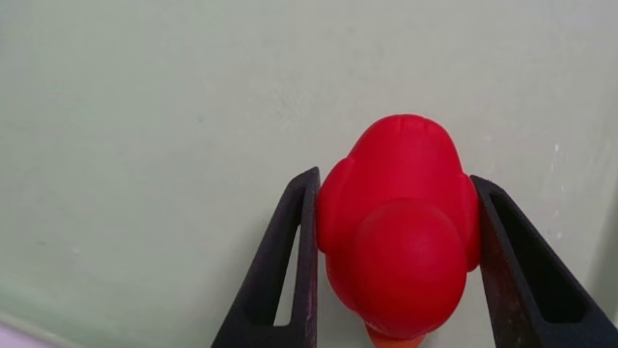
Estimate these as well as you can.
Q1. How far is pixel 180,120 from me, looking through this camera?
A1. 0.167 m

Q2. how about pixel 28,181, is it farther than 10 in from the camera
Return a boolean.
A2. False

